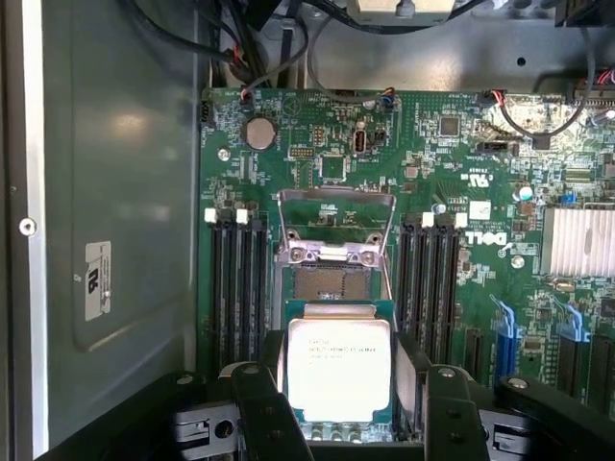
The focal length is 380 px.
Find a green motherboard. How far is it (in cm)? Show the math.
Location: (440, 153)
Endpoints: (199, 242), (562, 256)
Size in the image = √((562 - 199)² + (256 - 242)²) = 363 px
Actual size ≈ 23.1 cm
Distance from the camera = focal length × actual size / size in the image = 380 × 23.1 / 363 = 24.2 cm
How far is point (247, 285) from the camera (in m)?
0.253
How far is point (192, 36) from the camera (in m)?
0.236
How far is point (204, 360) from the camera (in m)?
0.262
